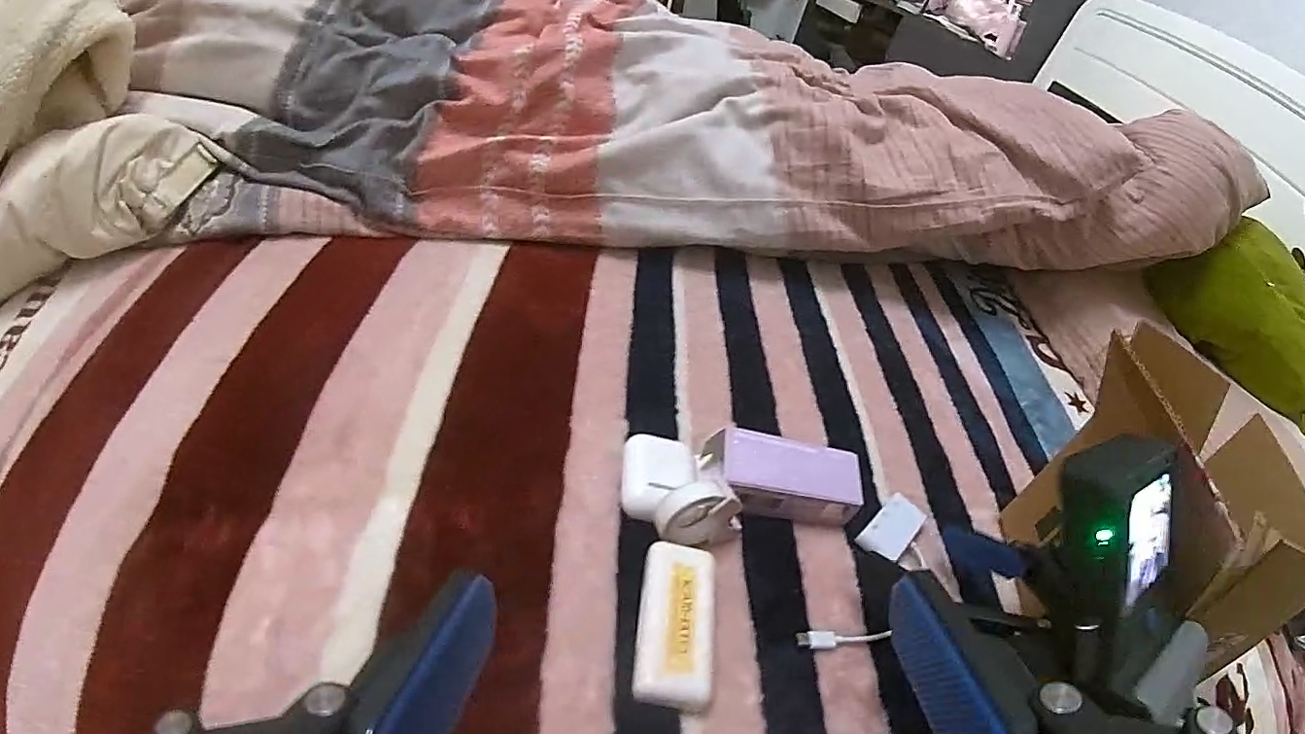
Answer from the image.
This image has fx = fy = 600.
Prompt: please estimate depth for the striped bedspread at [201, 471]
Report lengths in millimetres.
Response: 237 mm

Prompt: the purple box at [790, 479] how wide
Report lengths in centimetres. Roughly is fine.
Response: 4 cm

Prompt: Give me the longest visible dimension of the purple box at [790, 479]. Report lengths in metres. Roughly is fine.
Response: 0.10 m

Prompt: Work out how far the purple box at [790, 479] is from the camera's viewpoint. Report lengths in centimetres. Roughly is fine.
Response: 33 cm

